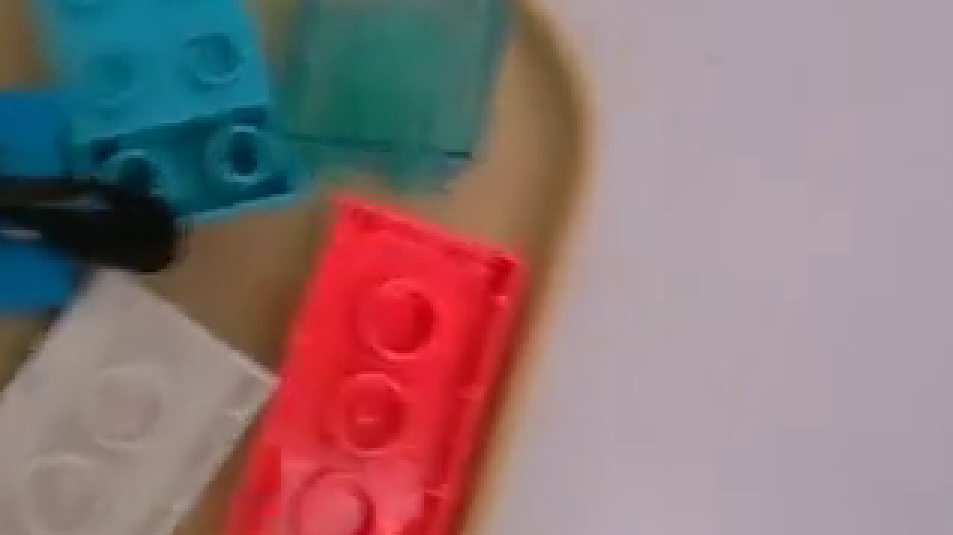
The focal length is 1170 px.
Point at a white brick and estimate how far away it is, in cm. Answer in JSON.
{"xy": [73, 509], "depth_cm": 17.3}
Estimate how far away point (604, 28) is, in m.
0.223
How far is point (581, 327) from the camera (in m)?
0.210
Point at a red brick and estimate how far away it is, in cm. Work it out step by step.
Location: (371, 413)
Edge pixels: (277, 389), (476, 452)
Size in pixels = sqrt((476 - 277)**2 + (452 - 389)**2) = 209 px
Actual size ~ 3.4 cm
Depth = focal length * actual size / size in pixels = 1170 * 3.4 / 209 = 19.0 cm
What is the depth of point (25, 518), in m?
0.171
